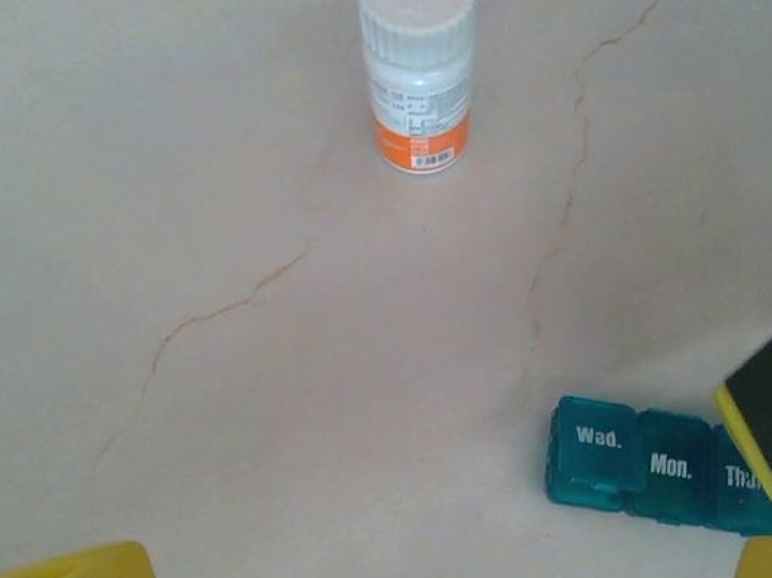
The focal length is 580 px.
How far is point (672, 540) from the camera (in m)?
0.22
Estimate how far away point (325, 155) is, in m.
0.27
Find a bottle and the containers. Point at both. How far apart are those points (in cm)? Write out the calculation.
Bottle: at (418, 89), depth ≈ 21.6 cm
Containers: at (654, 472), depth ≈ 20.7 cm
Offset across the image ≈ 16.5 cm
Depth offset = 21.6 - 20.7 = 0.9 cm
Total distance = √(offset across the image² + depth offset²) = √(16.5² + 0.9²) = 16.5 cm
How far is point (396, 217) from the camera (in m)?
0.26
